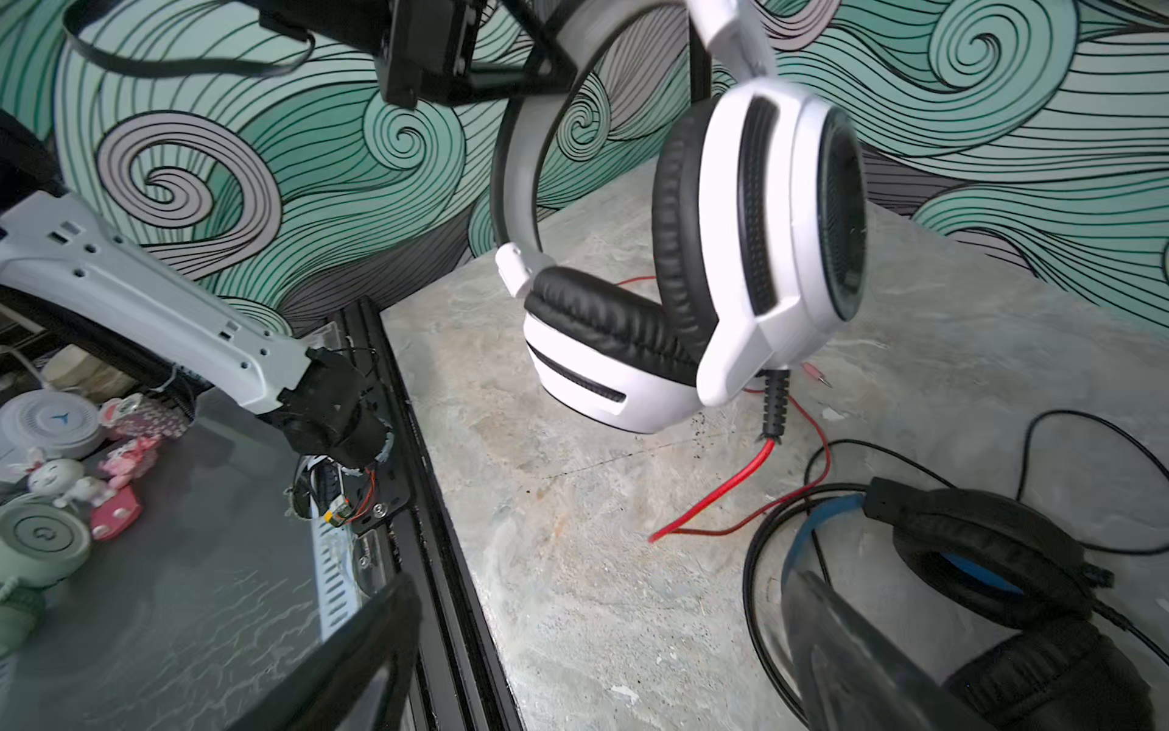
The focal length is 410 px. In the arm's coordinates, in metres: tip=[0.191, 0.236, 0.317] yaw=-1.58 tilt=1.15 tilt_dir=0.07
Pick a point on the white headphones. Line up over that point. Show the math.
White headphones: at (757, 178)
Going straight down, the gripper lands at: (662, 680)
Error right in the image: about 0.055 m
Error up in the image: about 0.101 m
Image right, in the arm's axes = (cos(yaw), sin(yaw)) = (cos(-1.58), sin(-1.58)) = (-0.009, -1.000)
Image up, in the arm's axes = (-sin(yaw), cos(yaw)) = (1.000, -0.009)
Move = error right * image right + error up * image up = 0.055 * (-0.009, -1.000) + 0.101 * (1.000, -0.009) = (0.101, -0.056) m
Goal = tip + move = (0.191, 0.236) + (0.101, -0.056) = (0.292, 0.180) m
Distance to move = sqrt(0.101^2 + (-0.056)^2) = 0.115 m
Lined up already (within 0.02 m)? 0.115 >= 0.02, so no
